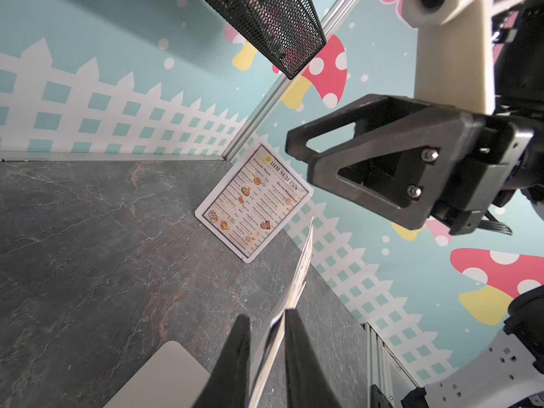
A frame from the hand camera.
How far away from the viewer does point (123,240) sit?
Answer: 35.3 cm.
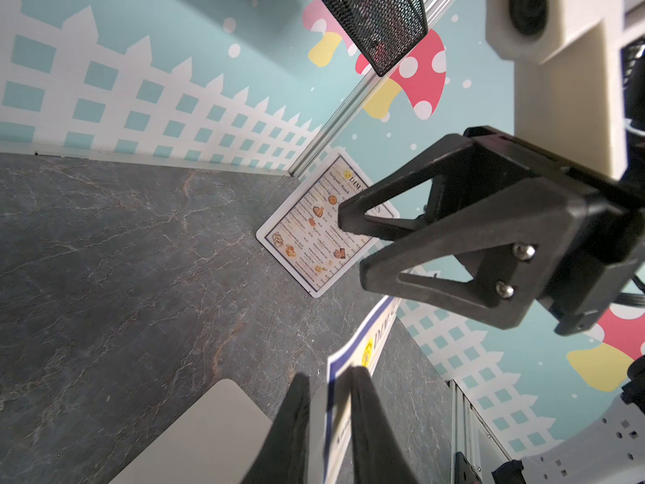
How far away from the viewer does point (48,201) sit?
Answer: 29.5 cm.
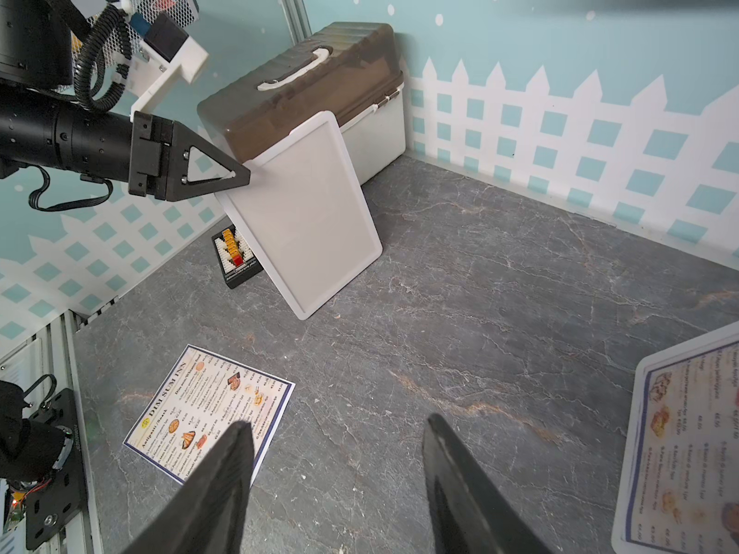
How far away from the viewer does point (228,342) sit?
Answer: 46.1 cm.
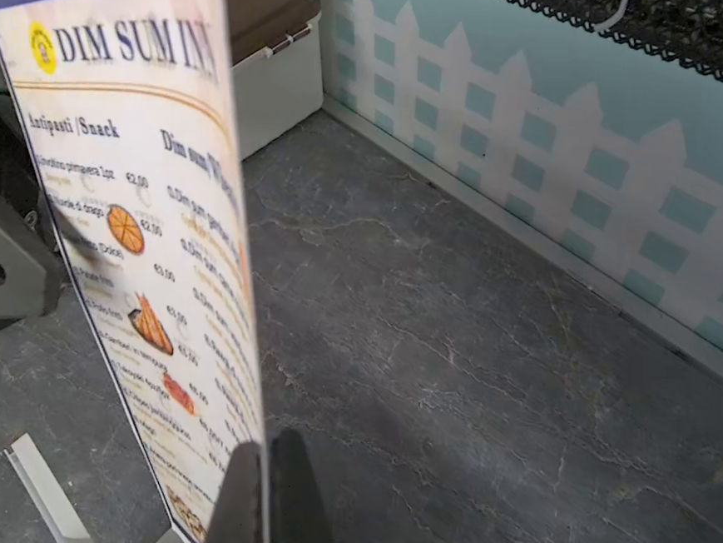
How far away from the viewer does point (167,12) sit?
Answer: 8.0 cm.
